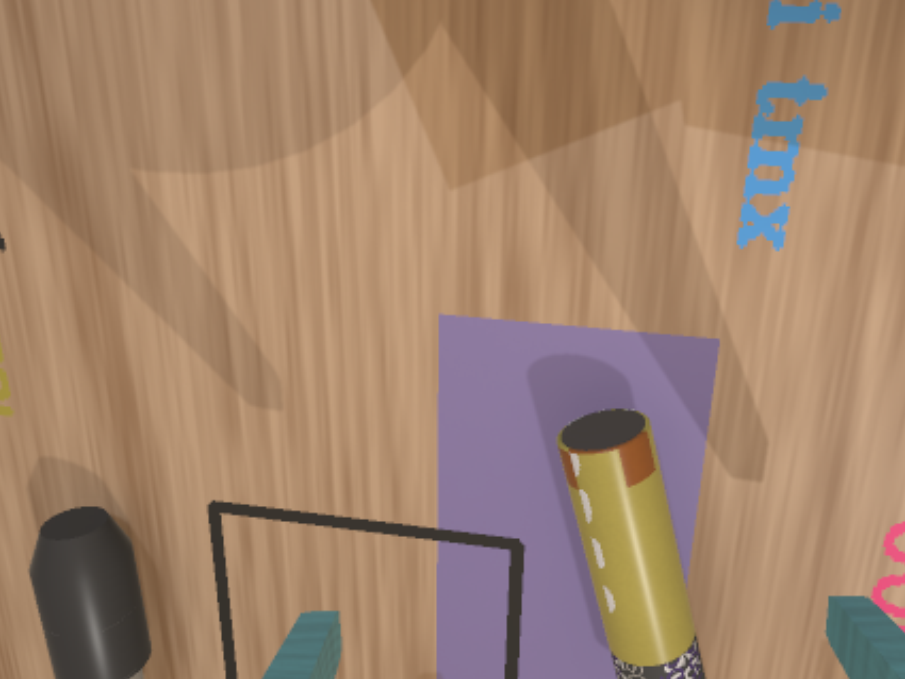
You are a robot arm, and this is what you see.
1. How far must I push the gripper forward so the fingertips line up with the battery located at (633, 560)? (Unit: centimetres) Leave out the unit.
1.0
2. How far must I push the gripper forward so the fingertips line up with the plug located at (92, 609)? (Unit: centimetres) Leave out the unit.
2.7
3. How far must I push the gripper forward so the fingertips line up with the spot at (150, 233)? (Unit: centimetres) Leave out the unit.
3.4
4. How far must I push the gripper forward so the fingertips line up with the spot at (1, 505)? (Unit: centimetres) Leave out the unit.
4.5
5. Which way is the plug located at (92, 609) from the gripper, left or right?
left
